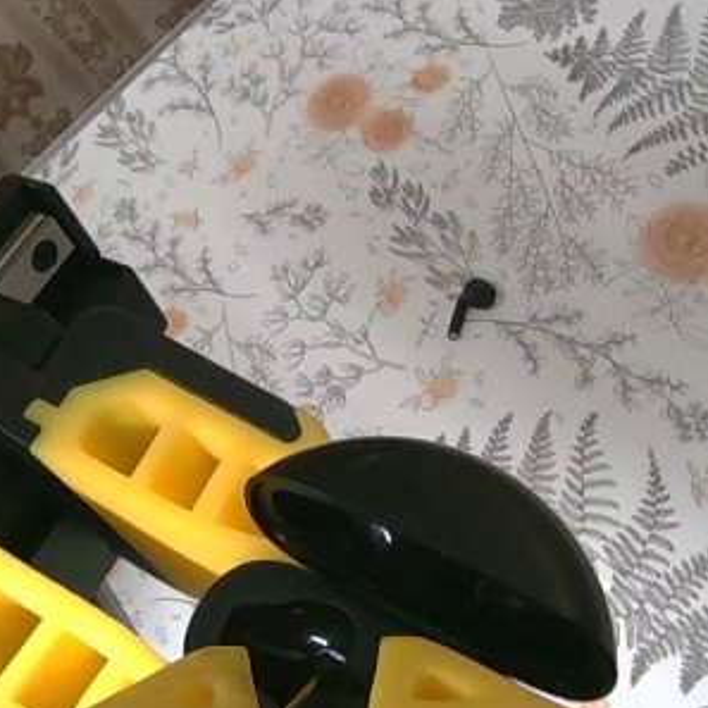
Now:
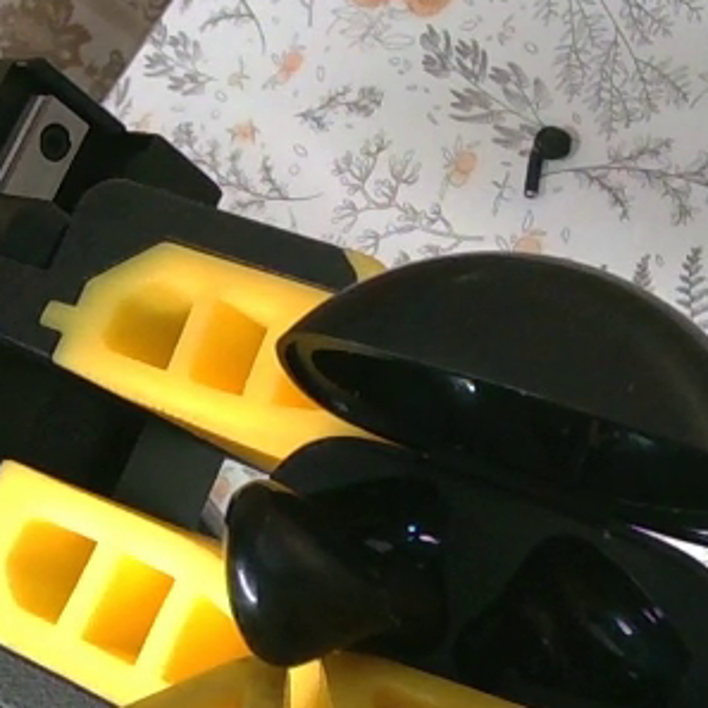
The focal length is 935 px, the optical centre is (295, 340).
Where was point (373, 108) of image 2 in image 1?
[316, 225]
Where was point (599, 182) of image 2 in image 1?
[516, 337]
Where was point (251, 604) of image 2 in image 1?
moved
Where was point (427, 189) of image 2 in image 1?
[358, 311]
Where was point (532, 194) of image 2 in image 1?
[455, 336]
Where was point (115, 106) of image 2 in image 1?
[60, 166]
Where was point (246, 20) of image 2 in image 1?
[205, 114]
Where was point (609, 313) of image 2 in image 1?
moved
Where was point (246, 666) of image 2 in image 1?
on the gripper
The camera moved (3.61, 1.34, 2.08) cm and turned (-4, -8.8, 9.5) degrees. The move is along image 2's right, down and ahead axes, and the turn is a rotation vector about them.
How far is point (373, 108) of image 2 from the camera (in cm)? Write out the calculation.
In image 1: (316, 225)
Lens distortion: small
Corrected for the turn = (316, 225) rotated by (4, 8.8, -9.5) degrees = (436, 142)
Shift in x = 436 - 373 = 63 px
Pixels from centre = 436 - 295 = 141 px
Depth = (focal length × move right - pixels from centre × move ahead) / shift = (935 × 3.61 - 141 × 2.08) / 63 = (3375.35 - 293.28) / 63 = 3082.07 / 63 = 48.9 cm
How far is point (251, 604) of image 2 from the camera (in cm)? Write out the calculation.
In image 1: it moved, so can't triangulate
Depth by eye ≈ 8.2 cm
